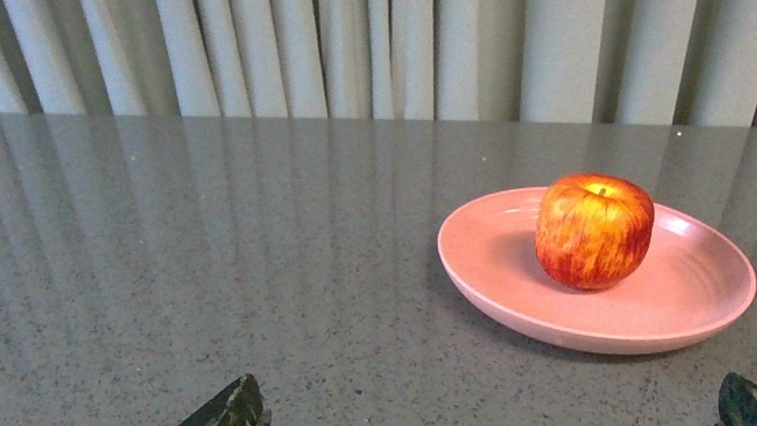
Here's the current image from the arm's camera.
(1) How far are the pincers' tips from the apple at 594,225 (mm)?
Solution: 226 mm.
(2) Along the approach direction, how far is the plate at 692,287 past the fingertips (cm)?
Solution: 21.8 cm.
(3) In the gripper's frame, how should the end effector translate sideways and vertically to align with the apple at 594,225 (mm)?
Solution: Right 83 mm, then down 64 mm.
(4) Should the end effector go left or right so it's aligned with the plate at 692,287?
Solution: Right.
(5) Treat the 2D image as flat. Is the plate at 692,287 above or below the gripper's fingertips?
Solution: Above.
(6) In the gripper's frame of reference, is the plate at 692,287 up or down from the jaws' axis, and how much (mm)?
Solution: Down 116 mm.
